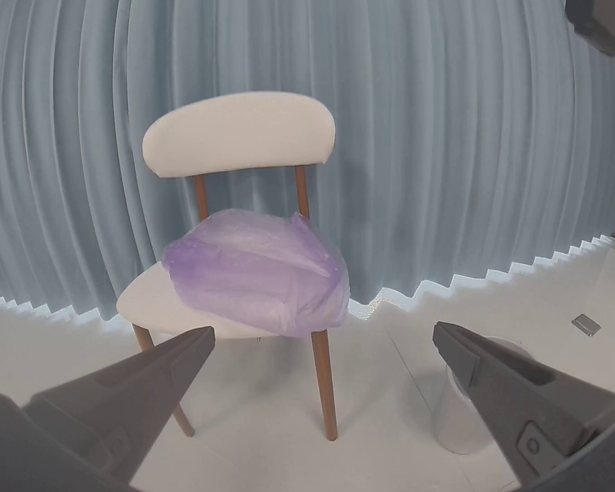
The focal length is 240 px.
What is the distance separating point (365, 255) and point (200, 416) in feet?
2.534

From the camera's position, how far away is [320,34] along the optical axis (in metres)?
0.538

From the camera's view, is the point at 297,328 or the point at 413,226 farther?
the point at 413,226

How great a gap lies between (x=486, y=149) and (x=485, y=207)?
0.256 meters

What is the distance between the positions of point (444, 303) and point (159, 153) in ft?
3.934

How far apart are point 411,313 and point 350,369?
0.381m

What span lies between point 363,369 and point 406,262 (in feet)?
1.485

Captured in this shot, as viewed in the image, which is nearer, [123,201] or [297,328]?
[297,328]

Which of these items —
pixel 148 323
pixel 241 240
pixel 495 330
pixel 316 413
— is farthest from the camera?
pixel 495 330

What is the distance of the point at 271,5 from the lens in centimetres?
50.1

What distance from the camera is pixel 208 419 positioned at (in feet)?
1.990

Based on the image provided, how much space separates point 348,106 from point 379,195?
0.326 metres

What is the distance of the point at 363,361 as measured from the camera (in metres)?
0.774

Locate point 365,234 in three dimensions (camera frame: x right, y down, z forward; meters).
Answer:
(0.207, -0.038, 0.835)

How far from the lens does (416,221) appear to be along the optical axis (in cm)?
83.4

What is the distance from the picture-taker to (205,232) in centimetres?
50.3

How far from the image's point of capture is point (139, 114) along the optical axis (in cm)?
59.8

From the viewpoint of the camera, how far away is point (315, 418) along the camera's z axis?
1.989 ft

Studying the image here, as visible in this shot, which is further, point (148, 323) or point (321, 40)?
point (321, 40)

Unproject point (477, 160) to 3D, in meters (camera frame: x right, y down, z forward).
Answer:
(0.723, -0.344, 0.811)

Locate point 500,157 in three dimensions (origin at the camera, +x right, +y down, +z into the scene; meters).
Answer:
(0.796, -0.344, 0.747)

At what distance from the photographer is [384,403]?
0.617 m

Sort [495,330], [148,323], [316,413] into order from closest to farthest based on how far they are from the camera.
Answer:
[148,323]
[316,413]
[495,330]
